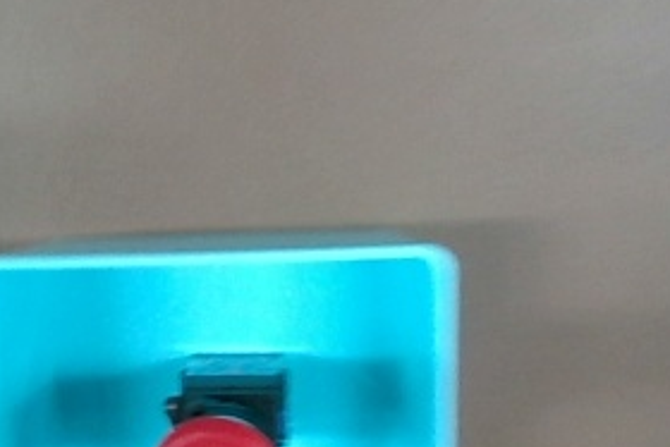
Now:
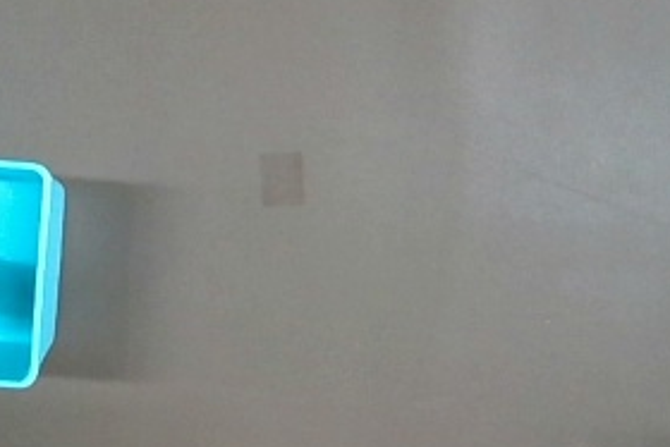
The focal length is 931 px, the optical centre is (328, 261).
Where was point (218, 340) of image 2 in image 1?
[640, 430]
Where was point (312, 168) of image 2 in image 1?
out of view
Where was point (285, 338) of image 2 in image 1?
out of view
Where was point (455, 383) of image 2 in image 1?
out of view
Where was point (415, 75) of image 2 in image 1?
out of view
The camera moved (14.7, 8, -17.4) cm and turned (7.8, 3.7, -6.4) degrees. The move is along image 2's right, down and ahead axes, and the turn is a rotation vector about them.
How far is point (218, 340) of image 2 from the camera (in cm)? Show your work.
In image 1: (640, 430)
Lens distortion: small
Without the rotation = (640, 430) rotated by (-7.8, -3.7, 6.4) degrees = (557, 592)
Disparity in x = 557 - 218 = 339 px
Pixels from centre = 557 - 328 = 229 px
Depth = (focal length * move right - pixels from centre * move ahead) / disparity = (931 * 14.7 - 229 * (-17.4)) / 339 = (13685.7 - (-3984.6)) / 339 = 17670.3 / 339 = 52.1 cm
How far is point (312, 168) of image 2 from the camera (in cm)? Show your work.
In image 1: out of view, so can't triangulate
Estimated depth ~ 51.7 cm
